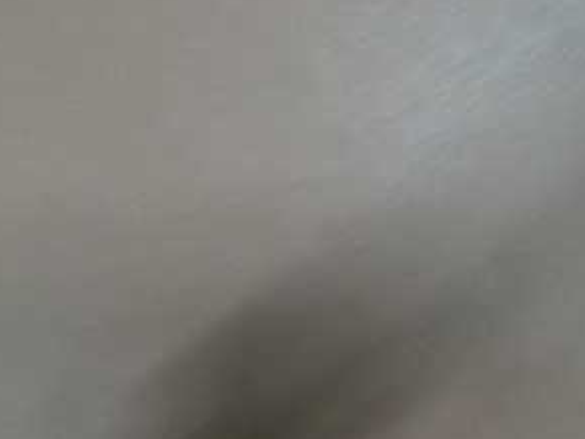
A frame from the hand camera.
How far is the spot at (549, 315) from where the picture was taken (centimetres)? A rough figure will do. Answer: 17 centimetres
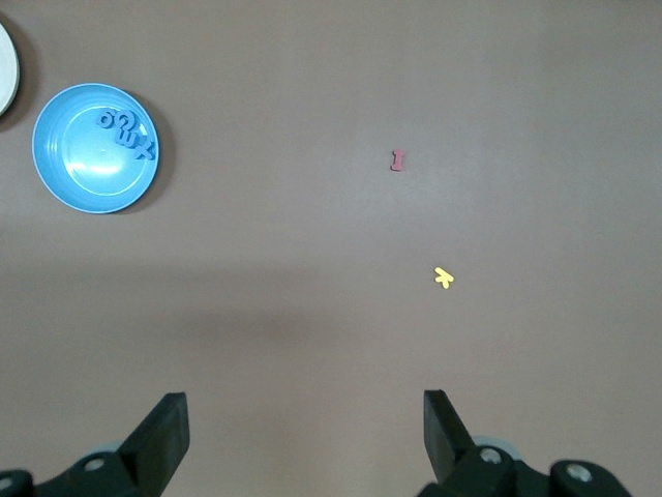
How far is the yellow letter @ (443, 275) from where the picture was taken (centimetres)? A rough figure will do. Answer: 65 centimetres
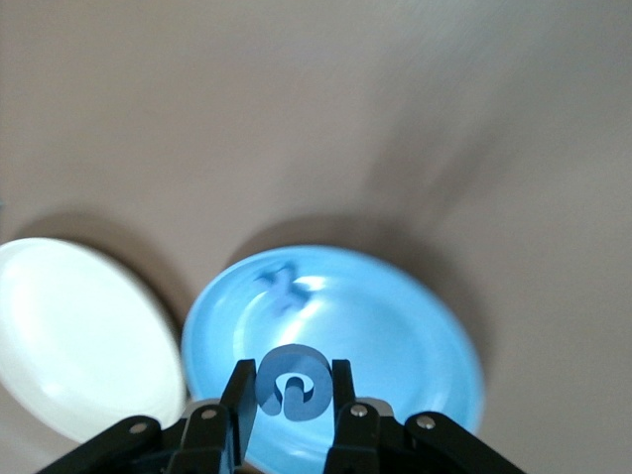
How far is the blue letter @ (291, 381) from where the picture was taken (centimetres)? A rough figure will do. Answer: 15 centimetres
